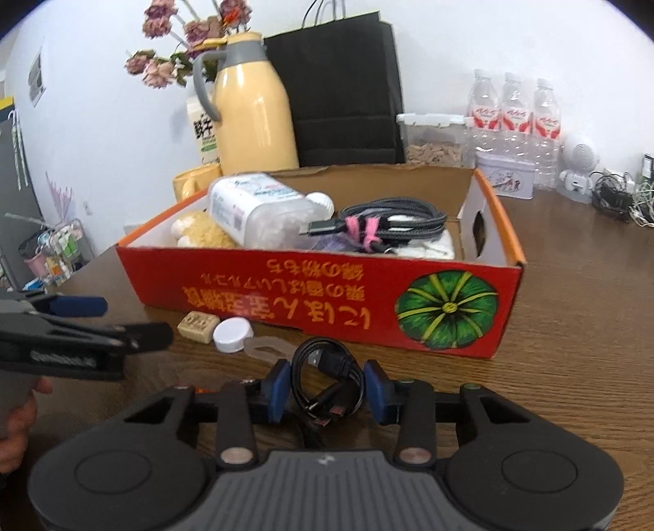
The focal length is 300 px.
camera-to-point 310,237 distance ... 220 millimetres
3D distance between point 183,224 and point 361,329 ... 194 millimetres
camera-to-point 119,160 distance ... 928 millimetres
point 144,154 depth ... 865 millimetres
camera depth of point 303,155 ... 558 millimetres
